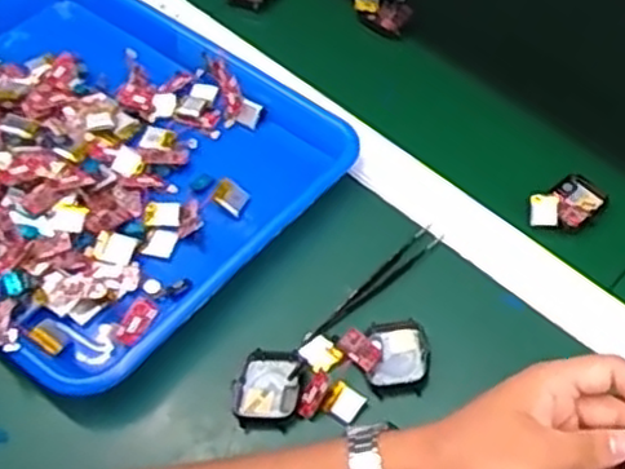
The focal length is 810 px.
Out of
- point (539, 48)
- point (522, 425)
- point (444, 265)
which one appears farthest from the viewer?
point (539, 48)

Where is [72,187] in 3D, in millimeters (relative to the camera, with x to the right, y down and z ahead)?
(-148, -31, 582)

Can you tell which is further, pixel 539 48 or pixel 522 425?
pixel 539 48

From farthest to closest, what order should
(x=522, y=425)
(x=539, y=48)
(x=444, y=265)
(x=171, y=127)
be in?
(x=539, y=48) → (x=171, y=127) → (x=444, y=265) → (x=522, y=425)

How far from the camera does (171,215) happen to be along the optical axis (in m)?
0.574

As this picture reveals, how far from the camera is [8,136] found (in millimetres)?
604

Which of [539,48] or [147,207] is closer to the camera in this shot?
[147,207]

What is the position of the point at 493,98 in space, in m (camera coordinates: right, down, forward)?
(0.169, -0.127, 0.741)

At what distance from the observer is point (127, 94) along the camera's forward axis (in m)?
0.621

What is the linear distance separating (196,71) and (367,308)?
238 millimetres

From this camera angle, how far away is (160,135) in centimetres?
61.1

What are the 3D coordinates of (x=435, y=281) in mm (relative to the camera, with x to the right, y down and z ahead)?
(82, 31, 535)

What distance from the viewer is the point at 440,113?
2.372ft

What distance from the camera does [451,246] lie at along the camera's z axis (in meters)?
0.540

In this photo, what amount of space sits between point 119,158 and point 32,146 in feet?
0.176

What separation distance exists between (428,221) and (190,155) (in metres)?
0.173

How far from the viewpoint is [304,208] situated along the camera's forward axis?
545mm

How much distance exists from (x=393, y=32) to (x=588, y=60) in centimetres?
65.7

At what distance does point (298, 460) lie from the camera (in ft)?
1.362

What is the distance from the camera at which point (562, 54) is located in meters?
1.251

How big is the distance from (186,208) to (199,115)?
85 millimetres

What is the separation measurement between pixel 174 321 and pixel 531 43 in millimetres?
949
